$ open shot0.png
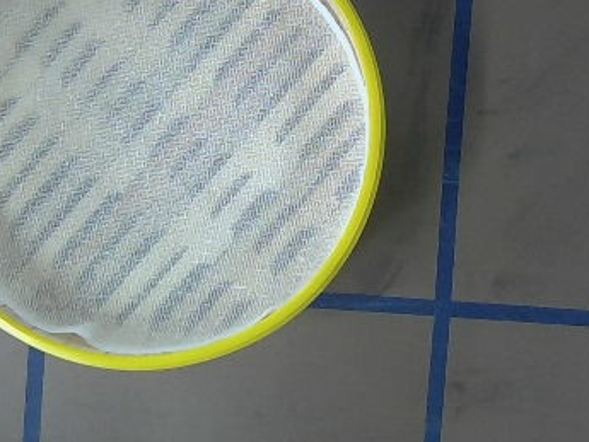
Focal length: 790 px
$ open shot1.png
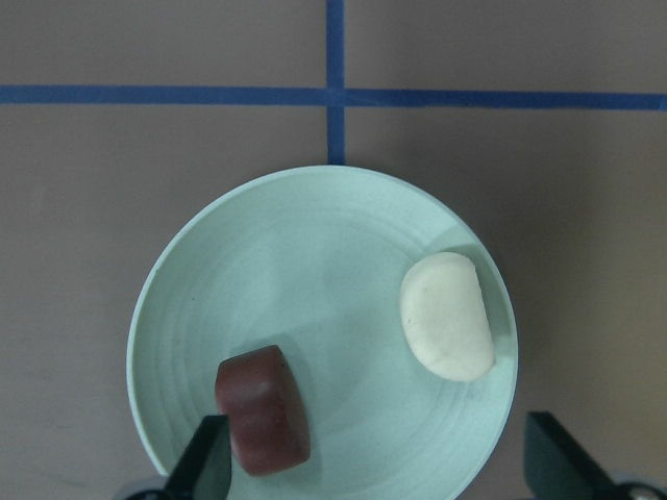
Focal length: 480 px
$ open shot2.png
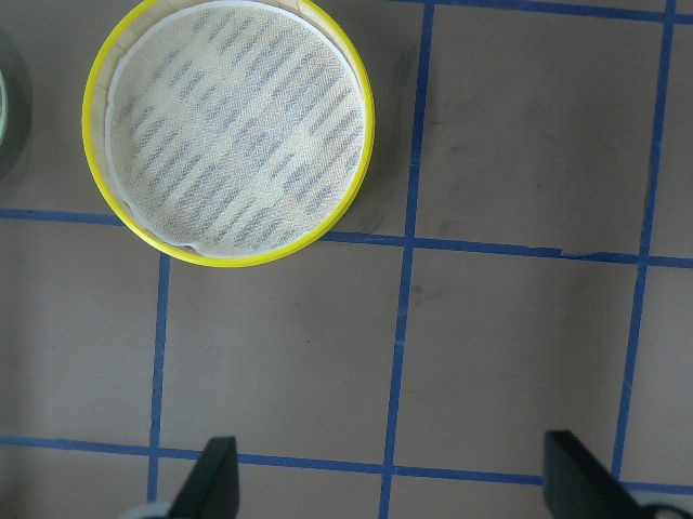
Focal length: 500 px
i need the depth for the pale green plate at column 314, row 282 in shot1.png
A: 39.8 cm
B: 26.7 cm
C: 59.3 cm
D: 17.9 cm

B

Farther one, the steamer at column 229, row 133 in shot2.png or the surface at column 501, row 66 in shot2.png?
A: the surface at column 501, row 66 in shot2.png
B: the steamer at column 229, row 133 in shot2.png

A

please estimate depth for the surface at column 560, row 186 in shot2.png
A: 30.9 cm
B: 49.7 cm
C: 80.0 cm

B

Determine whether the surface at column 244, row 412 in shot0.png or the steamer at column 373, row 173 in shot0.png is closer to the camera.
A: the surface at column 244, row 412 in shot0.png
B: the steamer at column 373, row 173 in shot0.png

B

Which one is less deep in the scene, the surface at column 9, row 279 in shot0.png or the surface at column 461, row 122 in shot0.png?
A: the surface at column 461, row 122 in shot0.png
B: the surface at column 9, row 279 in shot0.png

B

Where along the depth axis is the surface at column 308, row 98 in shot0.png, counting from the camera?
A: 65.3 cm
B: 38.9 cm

B

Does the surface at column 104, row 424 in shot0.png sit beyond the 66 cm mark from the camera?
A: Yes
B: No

B

